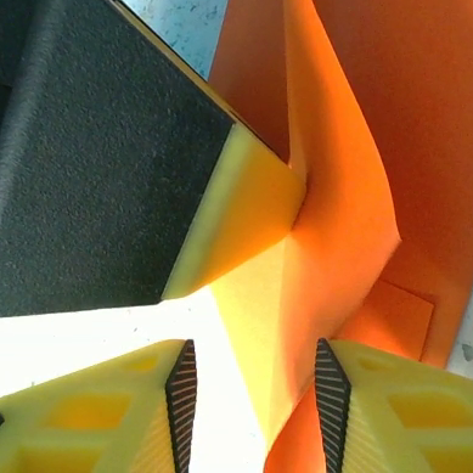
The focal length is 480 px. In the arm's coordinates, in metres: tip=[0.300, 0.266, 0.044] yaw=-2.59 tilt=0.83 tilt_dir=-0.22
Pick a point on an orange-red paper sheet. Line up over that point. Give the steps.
Orange-red paper sheet: pixel (395, 13)
Spot straight below the gripper: (329, 335)
Gap right in the picture ≈ 0.016 m
Gap up in the picture ≈ 0.078 m
Picture right, in the arm's axes = (cos(yaw), sin(yaw)) = (cos(-2.59), sin(-2.59)) = (-0.852, -0.524)
Picture up, in the arm's axes = (-sin(yaw), cos(yaw)) = (0.524, -0.852)
Move = gap right * picture right + gap up * picture up = 0.016 * (-0.852, -0.524) + 0.078 * (0.524, -0.852) = (0.027, -0.075) m
New position = tip + move = (0.300, 0.266) + (0.027, -0.075) = (0.327, 0.191) m
Length of the move = sqrt(0.027^2 + (-0.075)^2) = 0.080 m
Lined up before moving (within 0.02 m)? 0.080 >= 0.02, so no
